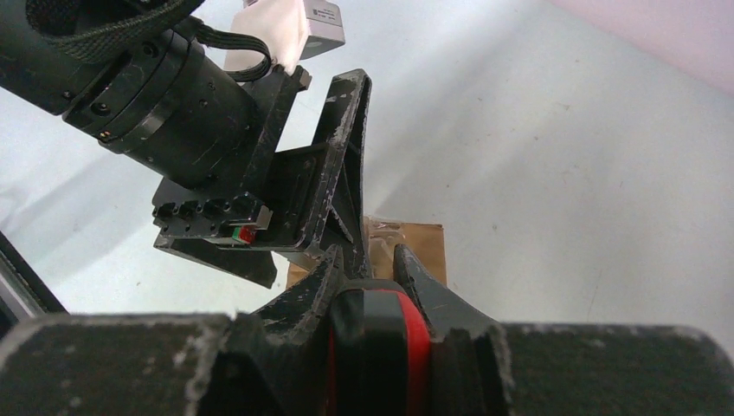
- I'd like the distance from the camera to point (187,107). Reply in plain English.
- The distance between the lens and point (187,107) is 14.9 cm.
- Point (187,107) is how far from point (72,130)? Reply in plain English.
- The actual distance between point (72,130) and point (187,107) is close to 36.1 cm.
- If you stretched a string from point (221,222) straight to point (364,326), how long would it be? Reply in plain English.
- The segment joining point (221,222) and point (364,326) has a length of 10.9 cm.
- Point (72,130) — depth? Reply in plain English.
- In this image, the depth of point (72,130) is roughly 40.3 cm.
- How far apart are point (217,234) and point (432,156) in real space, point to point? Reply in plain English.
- Taking depth into account, point (217,234) and point (432,156) are 29.8 cm apart.
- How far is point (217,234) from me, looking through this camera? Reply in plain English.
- From the lens, point (217,234) is about 16.2 cm away.
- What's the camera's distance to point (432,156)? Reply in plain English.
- Point (432,156) sits 41.8 cm from the camera.
